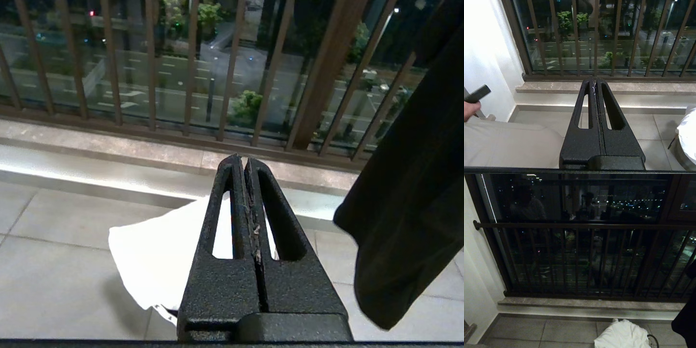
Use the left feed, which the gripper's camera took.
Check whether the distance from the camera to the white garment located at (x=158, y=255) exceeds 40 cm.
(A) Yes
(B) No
A
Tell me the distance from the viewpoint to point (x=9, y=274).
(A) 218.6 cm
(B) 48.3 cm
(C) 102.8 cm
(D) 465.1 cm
C
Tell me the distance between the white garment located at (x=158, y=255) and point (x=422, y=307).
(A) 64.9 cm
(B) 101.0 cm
B
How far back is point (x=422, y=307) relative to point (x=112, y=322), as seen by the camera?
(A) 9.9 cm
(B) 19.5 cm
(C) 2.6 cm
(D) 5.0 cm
B
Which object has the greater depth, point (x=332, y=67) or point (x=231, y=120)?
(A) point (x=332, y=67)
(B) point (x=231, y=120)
B
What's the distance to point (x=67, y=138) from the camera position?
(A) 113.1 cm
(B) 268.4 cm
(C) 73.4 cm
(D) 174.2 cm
A
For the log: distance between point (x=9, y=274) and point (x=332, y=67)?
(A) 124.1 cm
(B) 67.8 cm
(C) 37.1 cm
A
